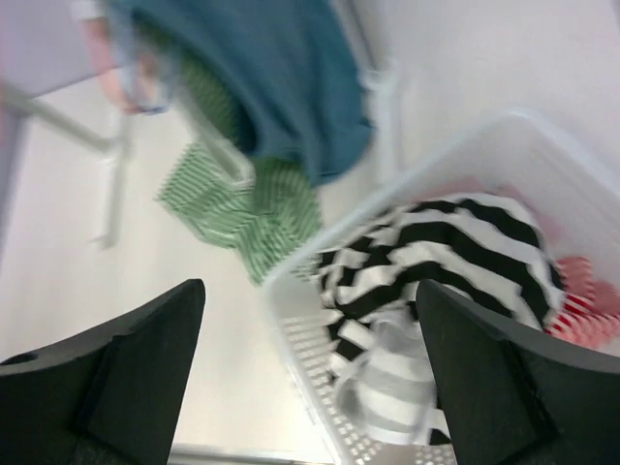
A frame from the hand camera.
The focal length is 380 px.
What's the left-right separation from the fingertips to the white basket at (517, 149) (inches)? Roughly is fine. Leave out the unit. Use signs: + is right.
+9
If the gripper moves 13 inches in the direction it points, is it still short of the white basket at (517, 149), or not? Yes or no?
No
